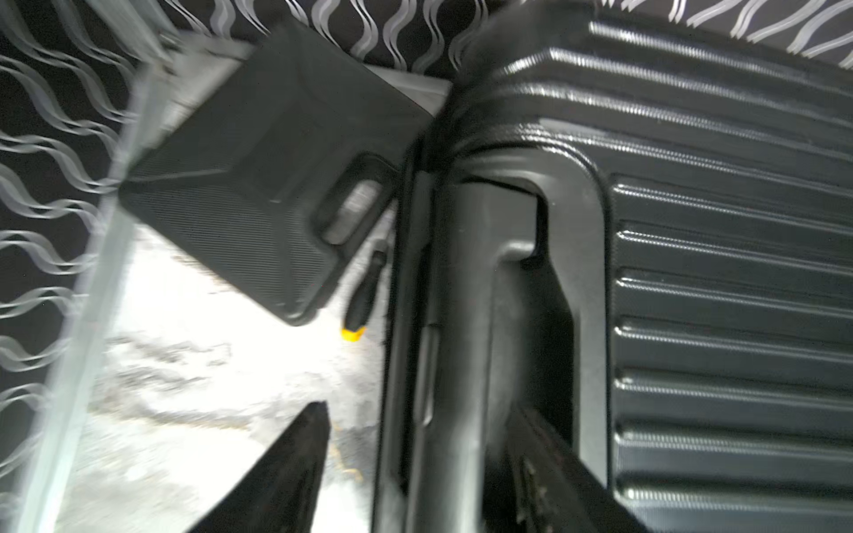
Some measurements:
What's the distance from the claw tips to the black plastic case at (x=662, y=320)?
About 4.4 inches from the black plastic case at (x=662, y=320).
